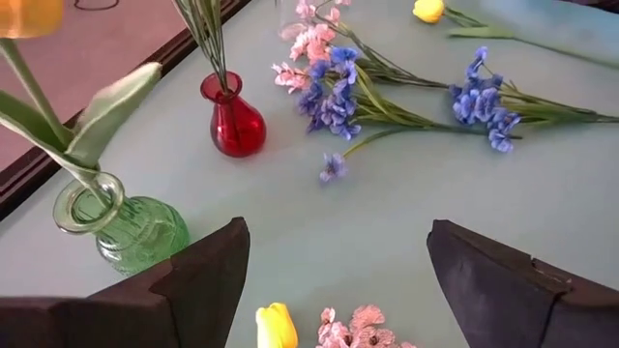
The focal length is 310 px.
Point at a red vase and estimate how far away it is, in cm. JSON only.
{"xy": [237, 121], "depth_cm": 35.5}
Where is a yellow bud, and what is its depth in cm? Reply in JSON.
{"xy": [276, 327], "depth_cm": 27.6}
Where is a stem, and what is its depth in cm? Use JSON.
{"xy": [61, 133], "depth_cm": 14.8}
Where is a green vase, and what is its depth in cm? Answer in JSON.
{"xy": [138, 227], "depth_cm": 26.5}
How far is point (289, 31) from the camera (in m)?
0.501
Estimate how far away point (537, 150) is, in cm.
39.1
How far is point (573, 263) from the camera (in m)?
0.327
